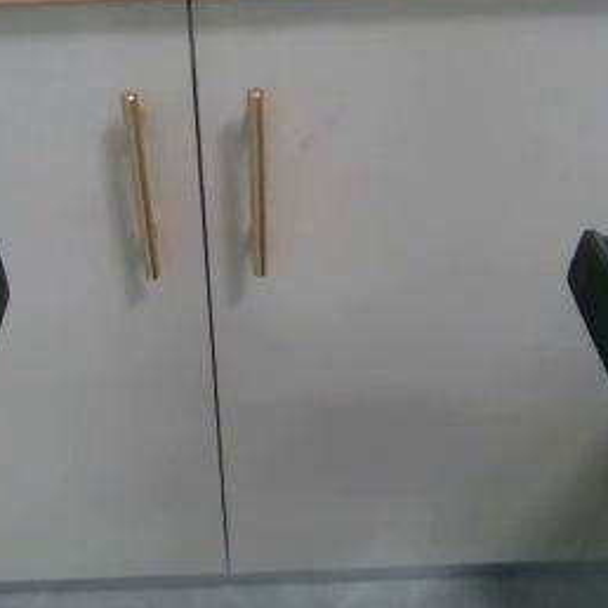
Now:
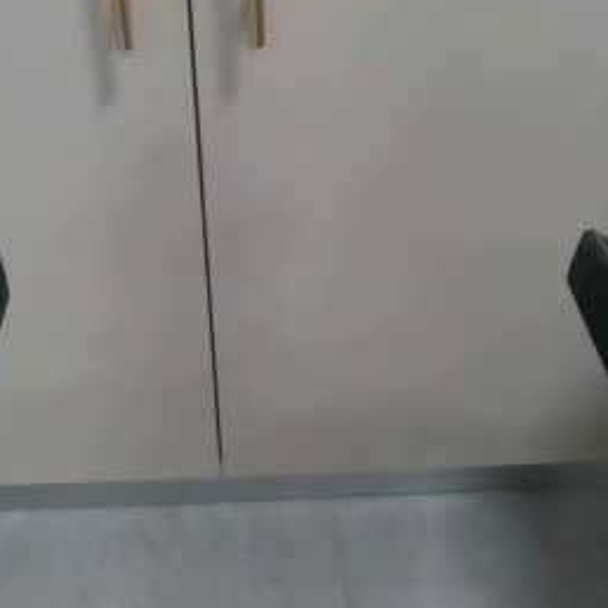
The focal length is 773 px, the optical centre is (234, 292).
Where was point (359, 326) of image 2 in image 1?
[347, 459]
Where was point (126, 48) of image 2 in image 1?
[153, 275]
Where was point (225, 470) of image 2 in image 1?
[230, 566]
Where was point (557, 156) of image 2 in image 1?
[513, 337]
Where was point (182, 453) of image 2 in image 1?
[194, 554]
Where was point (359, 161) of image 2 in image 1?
[345, 342]
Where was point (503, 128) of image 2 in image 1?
[466, 318]
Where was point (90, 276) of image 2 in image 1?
[117, 425]
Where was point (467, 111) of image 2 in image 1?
[436, 307]
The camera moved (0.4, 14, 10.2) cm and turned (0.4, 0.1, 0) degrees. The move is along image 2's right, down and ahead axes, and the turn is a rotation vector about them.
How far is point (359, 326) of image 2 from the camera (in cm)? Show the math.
In image 1: (347, 459)
Lens distortion: small
Corrected for the turn = (347, 459) rotated by (-0.4, -0.1, 0) degrees = (346, 465)
Shift in y = 465 - 326 = 139 px
Pixels from centre = 465 - 292 = 173 px
Depth = (focal length * move down - pixels from centre * move ahead) / shift = (773 * 14 - 173 * 10.2) / 139 = (10822 - 1764.6) / 139 = 9057.4 / 139 = 65.2 cm
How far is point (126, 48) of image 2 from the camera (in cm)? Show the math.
In image 1: (153, 275)
Lens distortion: small
Corrected for the turn = (153, 275) rotated by (-0.4, -0.1, 0) degrees = (152, 280)
Shift in y = 280 - 48 = 232 px
Pixels from centre = 280 - 292 = -12 px
Depth = (focal length * move down - pixels from centre * move ahead) / shift = (773 * 14 - (-12) * 10.2) / 232 = (10822 - (-122.4)) / 232 = 10944.4 / 232 = 47.2 cm
